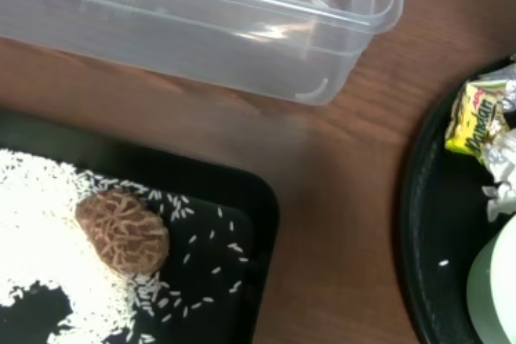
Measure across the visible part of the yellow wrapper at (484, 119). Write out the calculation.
Real span ≈ 4.2 cm
Opposite edges: (451, 111), (506, 125)
Span in pixels = √((506 - 451)² + (125 - 111)²) = 57 px
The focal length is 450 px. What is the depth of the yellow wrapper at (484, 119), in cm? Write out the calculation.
Depth = focal length · real span / span in pixels = 450 · 4.2 / 57 = 33.2 cm
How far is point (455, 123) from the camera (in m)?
0.323
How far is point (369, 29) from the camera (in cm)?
24.9
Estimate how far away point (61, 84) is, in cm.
32.2
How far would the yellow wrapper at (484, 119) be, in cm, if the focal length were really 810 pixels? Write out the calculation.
Depth = focal length · real span / span in pixels = 810 · 4.2 / 57 = 59.7 cm
